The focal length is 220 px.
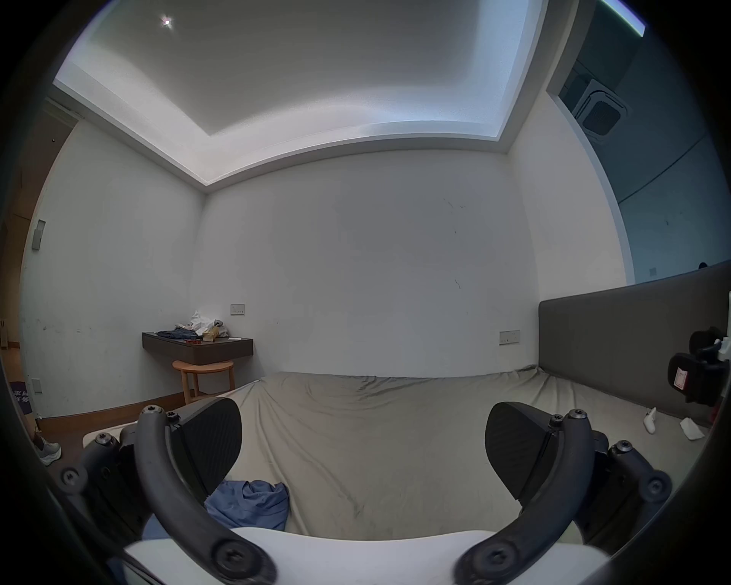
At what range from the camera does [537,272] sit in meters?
1.325

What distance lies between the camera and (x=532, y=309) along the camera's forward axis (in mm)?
1305

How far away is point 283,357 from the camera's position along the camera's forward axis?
158.2 cm

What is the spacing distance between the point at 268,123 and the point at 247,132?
25.6 centimetres

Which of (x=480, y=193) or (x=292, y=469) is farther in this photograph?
(x=480, y=193)

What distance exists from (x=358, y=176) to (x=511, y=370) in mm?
1960

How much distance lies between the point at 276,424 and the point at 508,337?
5.000 feet

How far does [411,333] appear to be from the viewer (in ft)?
4.772

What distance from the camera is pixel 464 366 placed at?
4.458 ft

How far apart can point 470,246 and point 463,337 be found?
0.663 m

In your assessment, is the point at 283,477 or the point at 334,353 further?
the point at 334,353

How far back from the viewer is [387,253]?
155.0cm

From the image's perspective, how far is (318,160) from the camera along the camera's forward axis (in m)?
1.747

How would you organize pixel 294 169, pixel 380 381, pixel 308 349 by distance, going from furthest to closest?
pixel 294 169
pixel 308 349
pixel 380 381

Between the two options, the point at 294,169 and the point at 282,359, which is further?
the point at 294,169

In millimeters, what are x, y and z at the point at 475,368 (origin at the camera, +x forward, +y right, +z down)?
(1342, 772, 523)

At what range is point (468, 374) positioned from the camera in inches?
52.96

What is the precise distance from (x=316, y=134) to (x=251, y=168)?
733mm

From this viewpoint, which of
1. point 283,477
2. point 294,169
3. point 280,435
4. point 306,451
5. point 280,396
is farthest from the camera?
point 294,169

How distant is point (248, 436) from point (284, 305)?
114.1 cm

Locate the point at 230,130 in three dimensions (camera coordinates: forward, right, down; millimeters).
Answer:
(1469, -1346, -1630)

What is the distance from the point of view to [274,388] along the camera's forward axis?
3.794ft

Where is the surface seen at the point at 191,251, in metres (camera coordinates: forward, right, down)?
(1.852, -1.914, -0.462)
